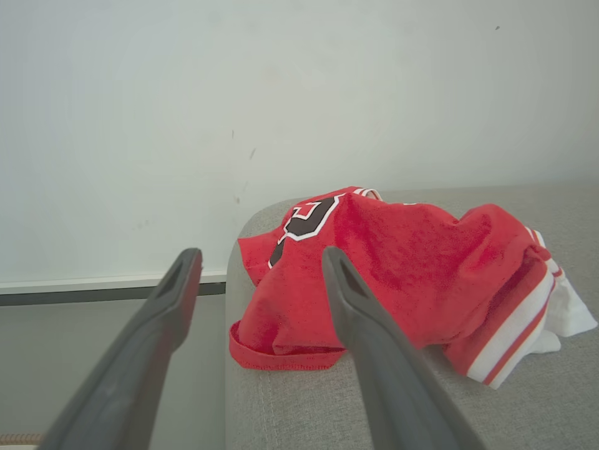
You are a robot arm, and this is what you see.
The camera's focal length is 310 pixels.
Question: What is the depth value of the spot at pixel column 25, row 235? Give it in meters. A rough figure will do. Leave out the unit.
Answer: 0.53

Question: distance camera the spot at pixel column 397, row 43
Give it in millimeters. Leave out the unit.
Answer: 462

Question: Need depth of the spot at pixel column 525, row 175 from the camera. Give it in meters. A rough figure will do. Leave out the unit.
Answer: 0.62

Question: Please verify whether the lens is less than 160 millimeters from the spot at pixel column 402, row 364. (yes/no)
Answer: Yes.

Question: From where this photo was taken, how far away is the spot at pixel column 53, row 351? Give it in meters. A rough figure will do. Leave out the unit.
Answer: 0.53

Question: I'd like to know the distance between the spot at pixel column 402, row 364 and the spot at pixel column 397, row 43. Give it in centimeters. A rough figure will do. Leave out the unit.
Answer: 51

